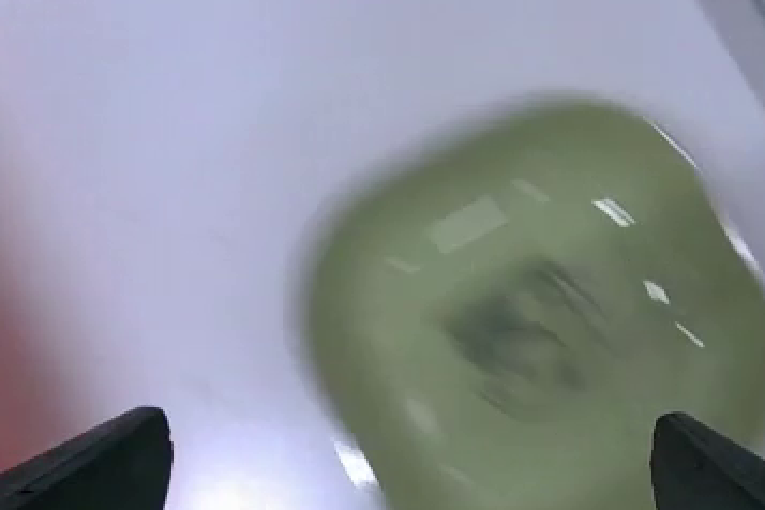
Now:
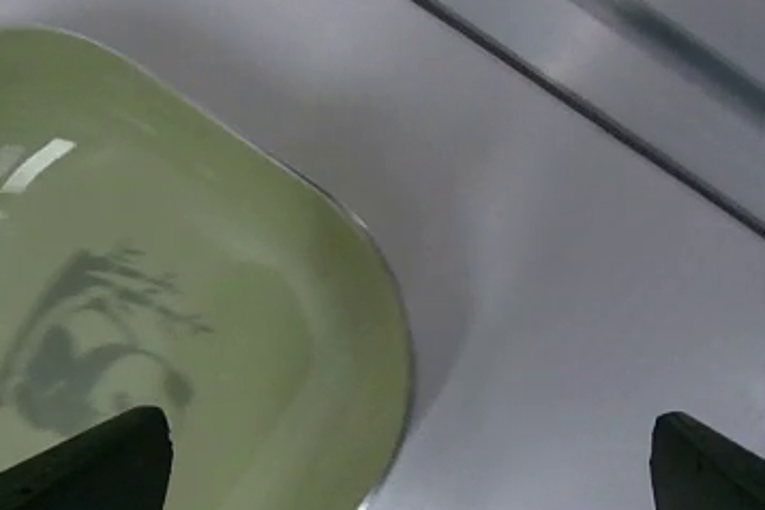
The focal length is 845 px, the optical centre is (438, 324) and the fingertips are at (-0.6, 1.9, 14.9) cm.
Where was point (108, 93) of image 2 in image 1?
[657, 180]
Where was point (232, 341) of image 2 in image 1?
[622, 363]
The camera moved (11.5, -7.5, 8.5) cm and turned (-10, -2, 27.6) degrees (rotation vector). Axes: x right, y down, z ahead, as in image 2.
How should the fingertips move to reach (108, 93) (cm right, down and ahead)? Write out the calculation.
Match in image 1: (657, 180)
Lens distortion: small
Without the rotation = (657, 180) rotated by (10, 2, -27.6) degrees = (567, -74)
Disparity in x = 567 - 108 = 459 px
Pixels from centre = 567 - 438 = 129 px
Depth = (focal length · move right - pixels from centre · move ahead) / disparity = (845 · 11.5 - 129 · 8.5) / 459 = (9717.5 - 1096.5) / 459 = 8621 / 459 = 18.8 cm
Right of the camera = (x - centre x) · depth / focal length = (108 - 438) · 18.8 / 845 = -7.3 cm
Down from the camera = (y - centre y) · depth / focal length = (93 - 324) · 18.8 / 845 = -5.1 cm
Offset = (right, down, depth) - fingertips = (-7.3, -5.1, 18.8) - (-0.6, 1.9, 14.9) = (-6.7, -7.0, 3.9) cm
Would closing now pinch that exact spot? no
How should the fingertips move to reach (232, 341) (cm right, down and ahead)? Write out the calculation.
Match in image 1: (622, 363)
Lens distortion: small
Without the rotation = (622, 363) rotated by (10, 2, -27.6) degrees = (617, 121)
Disparity in x = 617 - 232 = 385 px
Pixels from centre = 617 - 438 = 179 px
Depth = (focal length · move right - pixels from centre · move ahead) / disparity = (845 · 11.5 - 179 · 8.5) / 385 = (9717.5 - 1521.5) / 385 = 8196 / 385 = 21.3 cm
Right of the camera = (x - centre x) · depth / focal length = (232 - 438) · 21.3 / 845 = -5.2 cm
Down from the camera = (y - centre y) · depth / focal length = (341 - 324) · 21.3 / 845 = 0.4 cm
Offset = (right, down, depth) - fingertips = (-5.2, 0.4, 21.3) - (-0.6, 1.9, 14.9) = (-4.6, -1.5, 6.4) cm
Would closing now pinch that exact spot? no
